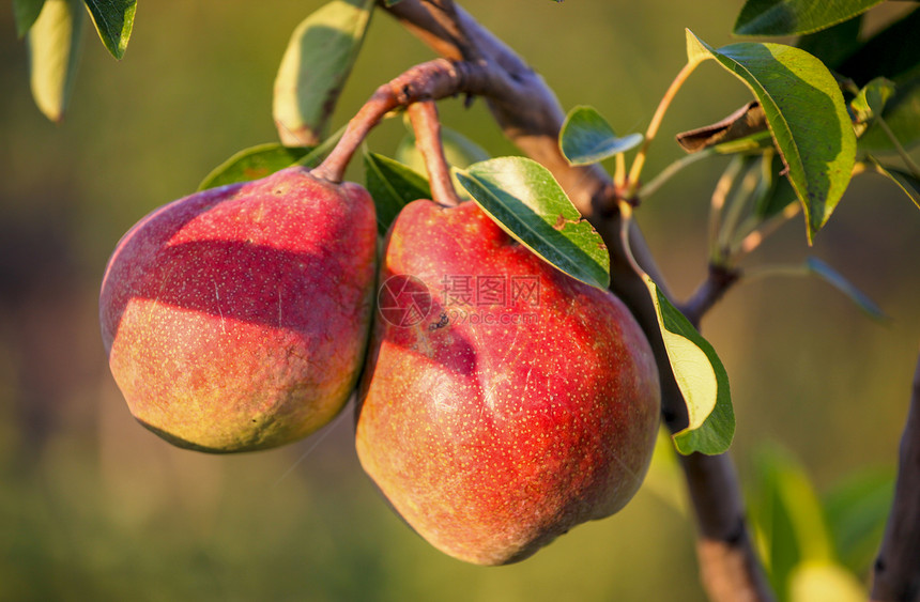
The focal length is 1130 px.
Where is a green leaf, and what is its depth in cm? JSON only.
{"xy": [796, 118], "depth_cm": 25.8}
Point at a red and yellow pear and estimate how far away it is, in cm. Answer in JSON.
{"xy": [497, 389], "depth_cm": 26.9}
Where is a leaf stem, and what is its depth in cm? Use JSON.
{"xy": [655, 126], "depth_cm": 29.6}
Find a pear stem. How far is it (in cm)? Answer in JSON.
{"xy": [403, 97], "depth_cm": 28.7}
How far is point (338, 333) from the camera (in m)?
0.278
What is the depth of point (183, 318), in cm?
27.1
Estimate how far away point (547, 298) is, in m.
0.275
